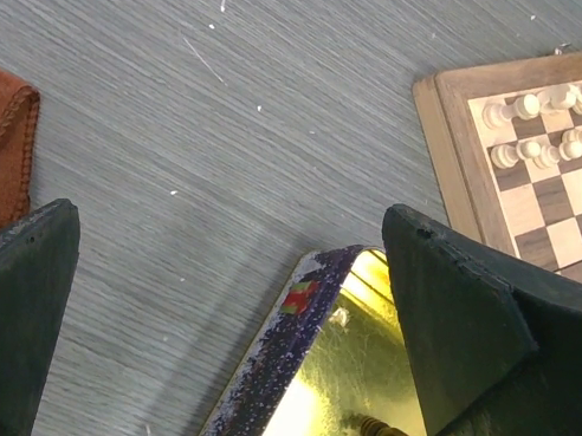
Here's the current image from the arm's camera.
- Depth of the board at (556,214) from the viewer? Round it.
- 34 centimetres
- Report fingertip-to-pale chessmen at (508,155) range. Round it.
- 24 centimetres
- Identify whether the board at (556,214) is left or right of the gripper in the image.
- right
